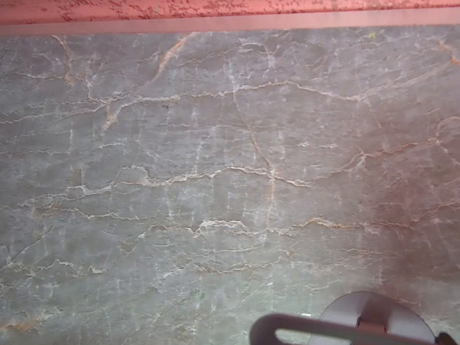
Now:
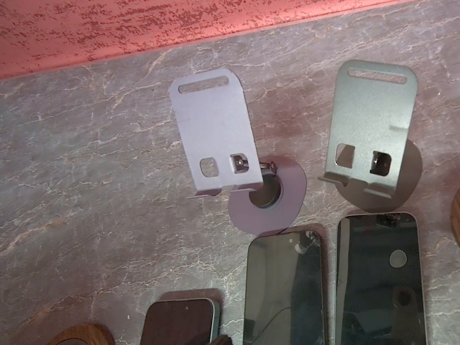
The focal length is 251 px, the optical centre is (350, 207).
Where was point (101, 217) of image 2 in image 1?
[92, 337]
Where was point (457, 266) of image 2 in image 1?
out of view
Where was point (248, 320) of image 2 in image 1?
out of view
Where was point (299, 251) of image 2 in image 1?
out of view
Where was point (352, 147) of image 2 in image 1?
out of view
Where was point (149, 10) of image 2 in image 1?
out of view
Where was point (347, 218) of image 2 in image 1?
out of view
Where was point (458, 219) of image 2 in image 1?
out of view
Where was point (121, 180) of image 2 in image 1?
[121, 274]
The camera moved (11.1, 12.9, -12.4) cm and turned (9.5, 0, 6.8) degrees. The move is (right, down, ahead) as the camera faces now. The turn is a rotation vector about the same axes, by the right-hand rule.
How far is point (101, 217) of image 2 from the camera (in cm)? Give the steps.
In image 1: (92, 337)
Lens distortion: small, but non-square pixels can throw off triangulation
Depth ≈ 28.9 cm
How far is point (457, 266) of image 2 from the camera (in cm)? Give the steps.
In image 1: out of view, so can't triangulate
Depth ≈ 20.6 cm
